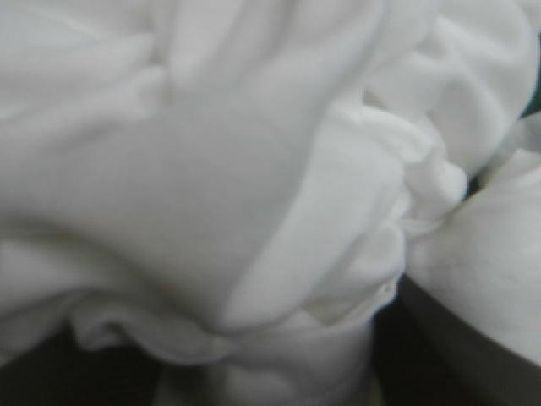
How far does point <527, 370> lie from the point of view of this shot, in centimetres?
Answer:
I'd say 6.8 cm.
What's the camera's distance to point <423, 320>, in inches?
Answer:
Estimated at 3.4 in.
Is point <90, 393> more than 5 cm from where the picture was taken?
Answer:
yes
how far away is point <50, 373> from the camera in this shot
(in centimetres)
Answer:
It's 6.7 cm away.
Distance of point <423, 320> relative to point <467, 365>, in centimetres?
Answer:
It's about 1.6 cm.
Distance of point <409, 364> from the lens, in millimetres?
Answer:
88 mm or so.
